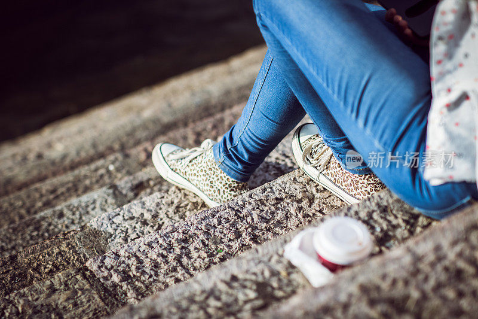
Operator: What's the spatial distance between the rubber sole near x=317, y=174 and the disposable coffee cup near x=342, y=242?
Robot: Approximately 342 millimetres
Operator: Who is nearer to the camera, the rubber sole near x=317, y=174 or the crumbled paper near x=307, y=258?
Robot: The crumbled paper
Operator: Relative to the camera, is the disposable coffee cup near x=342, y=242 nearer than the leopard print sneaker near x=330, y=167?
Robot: Yep
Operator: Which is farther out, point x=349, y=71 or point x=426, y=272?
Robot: Point x=349, y=71
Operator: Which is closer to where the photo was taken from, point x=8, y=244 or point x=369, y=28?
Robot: Point x=369, y=28
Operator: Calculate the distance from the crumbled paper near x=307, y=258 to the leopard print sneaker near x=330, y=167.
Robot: Approximately 334 millimetres
